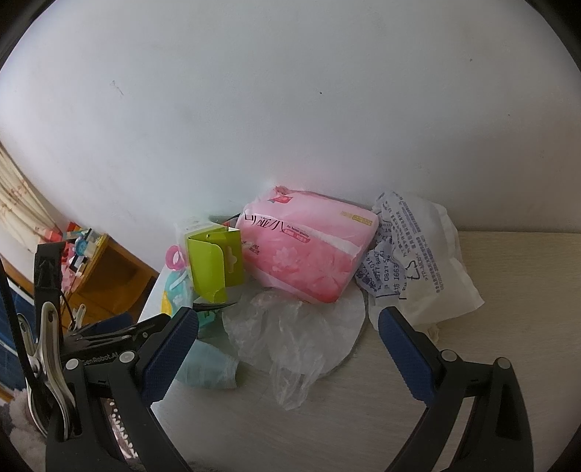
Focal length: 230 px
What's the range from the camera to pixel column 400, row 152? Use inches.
Roughly 7.1 in
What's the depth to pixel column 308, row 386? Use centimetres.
Roughly 18.5 cm
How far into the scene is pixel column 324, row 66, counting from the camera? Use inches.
Roughly 5.5 in
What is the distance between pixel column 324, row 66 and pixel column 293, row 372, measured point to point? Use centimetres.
Roughly 28.0 cm
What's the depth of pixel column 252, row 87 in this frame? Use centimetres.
Roughly 17.2 cm
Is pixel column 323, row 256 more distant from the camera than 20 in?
No
